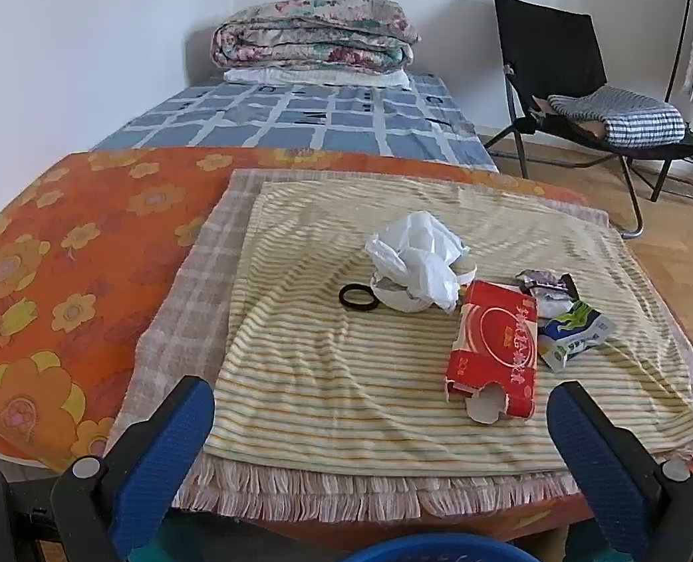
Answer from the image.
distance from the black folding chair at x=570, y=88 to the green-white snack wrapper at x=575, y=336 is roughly 152.8 centimetres
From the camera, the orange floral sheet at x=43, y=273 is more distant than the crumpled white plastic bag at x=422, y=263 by 6.8 centimetres.
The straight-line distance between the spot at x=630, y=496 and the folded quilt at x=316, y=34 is 152.2 centimetres.
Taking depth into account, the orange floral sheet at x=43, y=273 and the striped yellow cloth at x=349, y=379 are 45.2 centimetres apart.
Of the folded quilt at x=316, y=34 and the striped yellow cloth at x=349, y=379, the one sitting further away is the folded quilt.
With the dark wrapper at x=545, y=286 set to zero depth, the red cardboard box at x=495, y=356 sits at -8.6 centimetres.
